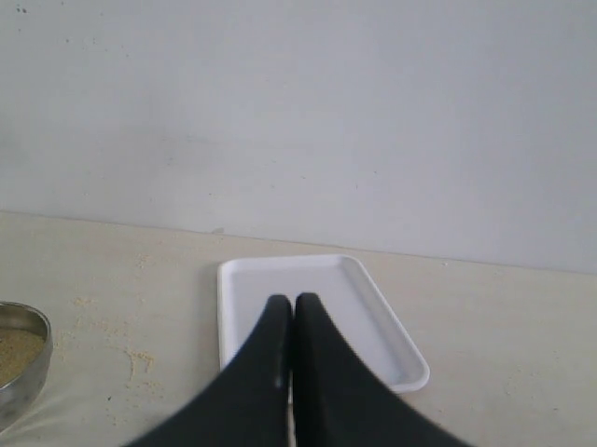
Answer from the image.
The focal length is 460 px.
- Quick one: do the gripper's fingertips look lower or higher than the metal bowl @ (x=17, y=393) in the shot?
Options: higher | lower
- higher
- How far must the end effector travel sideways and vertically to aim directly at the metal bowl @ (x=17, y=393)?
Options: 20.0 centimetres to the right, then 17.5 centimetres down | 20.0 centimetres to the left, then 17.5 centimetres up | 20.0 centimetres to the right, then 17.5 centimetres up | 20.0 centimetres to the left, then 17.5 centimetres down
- 20.0 centimetres to the left, then 17.5 centimetres down
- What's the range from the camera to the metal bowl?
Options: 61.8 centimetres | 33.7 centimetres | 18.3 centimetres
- 33.7 centimetres
